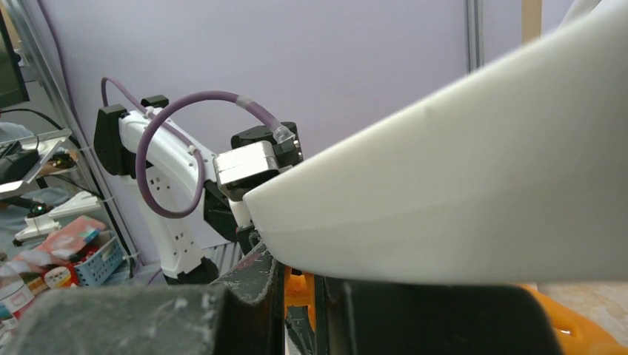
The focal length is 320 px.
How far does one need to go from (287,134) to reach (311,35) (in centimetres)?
63.8

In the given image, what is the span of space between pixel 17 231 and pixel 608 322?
71.61 inches

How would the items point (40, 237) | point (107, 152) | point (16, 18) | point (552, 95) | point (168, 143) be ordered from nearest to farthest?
point (552, 95)
point (168, 143)
point (107, 152)
point (16, 18)
point (40, 237)

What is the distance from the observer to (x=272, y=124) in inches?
9.34

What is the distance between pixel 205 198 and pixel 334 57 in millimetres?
574

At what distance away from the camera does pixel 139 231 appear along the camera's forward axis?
0.865 m

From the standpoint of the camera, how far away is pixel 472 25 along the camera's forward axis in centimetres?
80.2

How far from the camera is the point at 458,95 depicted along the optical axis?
5.1 centimetres

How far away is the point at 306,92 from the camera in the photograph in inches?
32.55

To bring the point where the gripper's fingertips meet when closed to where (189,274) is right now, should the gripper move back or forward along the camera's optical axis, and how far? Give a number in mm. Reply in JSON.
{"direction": "forward", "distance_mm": 416}

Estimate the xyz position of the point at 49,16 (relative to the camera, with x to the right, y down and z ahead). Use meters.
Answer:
(-0.588, -0.363, 0.704)

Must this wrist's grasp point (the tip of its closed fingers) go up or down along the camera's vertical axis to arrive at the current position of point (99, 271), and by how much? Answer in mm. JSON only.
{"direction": "down", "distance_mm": 222}

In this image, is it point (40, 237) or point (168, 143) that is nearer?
point (168, 143)

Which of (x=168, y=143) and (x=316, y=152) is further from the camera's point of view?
(x=316, y=152)

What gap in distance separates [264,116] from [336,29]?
2.104 feet

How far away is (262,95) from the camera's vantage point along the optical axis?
2.677ft

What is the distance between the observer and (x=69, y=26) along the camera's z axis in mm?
715

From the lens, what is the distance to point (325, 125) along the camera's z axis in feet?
2.823

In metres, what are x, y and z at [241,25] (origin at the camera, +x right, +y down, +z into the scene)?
(-0.173, -0.367, 0.758)

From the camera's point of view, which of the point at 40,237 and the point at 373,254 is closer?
the point at 373,254

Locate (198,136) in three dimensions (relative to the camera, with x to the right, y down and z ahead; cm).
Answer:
(-30.1, -11.3, 83.2)

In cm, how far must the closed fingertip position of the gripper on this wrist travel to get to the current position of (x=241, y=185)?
8.4

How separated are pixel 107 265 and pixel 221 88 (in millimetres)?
575

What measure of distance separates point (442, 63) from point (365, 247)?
90.1 centimetres

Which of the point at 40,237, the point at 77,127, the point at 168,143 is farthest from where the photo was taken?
the point at 40,237

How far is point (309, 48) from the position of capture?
2.601 feet

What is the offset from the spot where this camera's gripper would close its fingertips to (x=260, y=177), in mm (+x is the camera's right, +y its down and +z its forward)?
(-32, -22, 67)
